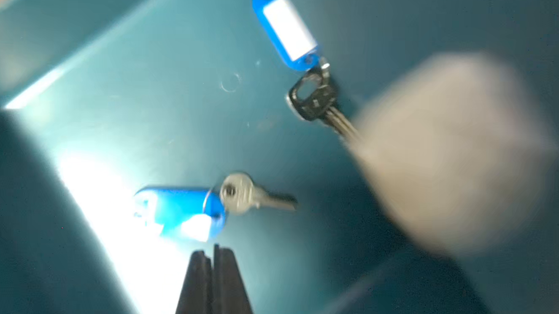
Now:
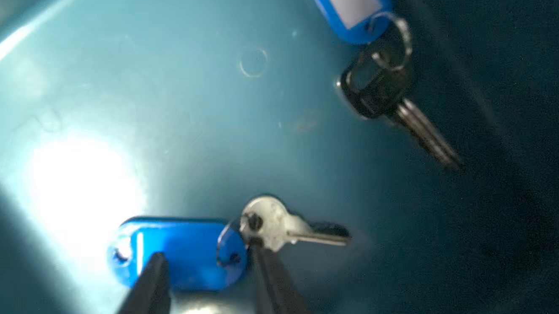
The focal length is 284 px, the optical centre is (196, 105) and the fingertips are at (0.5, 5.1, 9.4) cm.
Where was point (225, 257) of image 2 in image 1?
[210, 213]
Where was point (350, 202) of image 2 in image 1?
[296, 181]
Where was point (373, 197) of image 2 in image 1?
[309, 181]
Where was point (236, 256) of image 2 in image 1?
[217, 215]
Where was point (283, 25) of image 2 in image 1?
[250, 57]
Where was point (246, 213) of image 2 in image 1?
[224, 184]
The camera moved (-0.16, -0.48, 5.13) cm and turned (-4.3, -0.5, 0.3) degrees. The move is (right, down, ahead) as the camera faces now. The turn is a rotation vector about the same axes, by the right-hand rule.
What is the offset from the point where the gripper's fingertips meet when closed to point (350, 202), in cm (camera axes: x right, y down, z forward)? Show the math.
Match in image 1: (296, 181)
Lens distortion: small
Without the rotation = (296, 181) rotated by (4.3, 0.5, -0.3) degrees = (297, 158)
Parallax in x = 297 - 350 = -53 px
Pixels from centre = 297 - 196 = 101 px
Depth = (focal length * move right - pixels from centre * move ahead) / parallax = (284 * (-0.16) - 101 * 5.13) / (-53) = (-45.44 - 518.13) / (-53) = -563.57 / (-53) = 10.6 cm
Right of the camera ~ 5.8 cm
Down from the camera ~ 3.4 cm
Offset = (right, down, depth) - fingertips = (5.8, 3.4, 10.6) - (0.5, 5.1, 9.4) = (5.3, -1.7, 1.2) cm
Would closing now pinch that exact spot? no
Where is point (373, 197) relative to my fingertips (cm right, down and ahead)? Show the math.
Match in image 1: (309, 181)
Lens distortion: small
Without the rotation = (309, 181) rotated by (4.3, 0.5, -0.3) degrees = (310, 158)
Parallax in x = 310 - 373 = -63 px
Pixels from centre = 310 - 196 = 114 px
Depth = (focal length * move right - pixels from centre * move ahead) / parallax = (284 * (-0.16) - 114 * 5.13) / (-63) = (-45.44 - 584.82) / (-63) = -630.26 / (-63) = 10.0 cm
Right of the camera ~ 6.2 cm
Down from the camera ~ 3.0 cm
Offset = (right, down, depth) - fingertips = (6.2, 3.0, 10.0) - (0.5, 5.1, 9.4) = (5.7, -2.1, 0.6) cm
Would closing now pinch that exact spot? no
